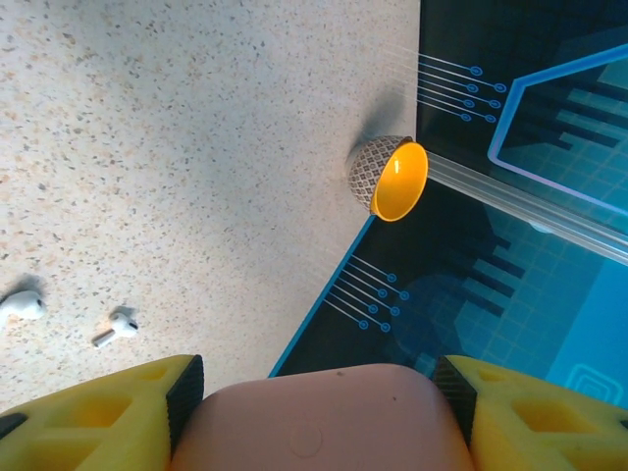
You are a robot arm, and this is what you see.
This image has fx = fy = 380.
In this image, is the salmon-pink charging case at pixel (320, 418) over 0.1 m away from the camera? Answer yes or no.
No.
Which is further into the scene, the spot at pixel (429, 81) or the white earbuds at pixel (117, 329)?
The spot at pixel (429, 81).
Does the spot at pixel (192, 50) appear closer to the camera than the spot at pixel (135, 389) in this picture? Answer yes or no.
No.
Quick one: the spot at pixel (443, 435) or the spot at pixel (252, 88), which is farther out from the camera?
The spot at pixel (252, 88).
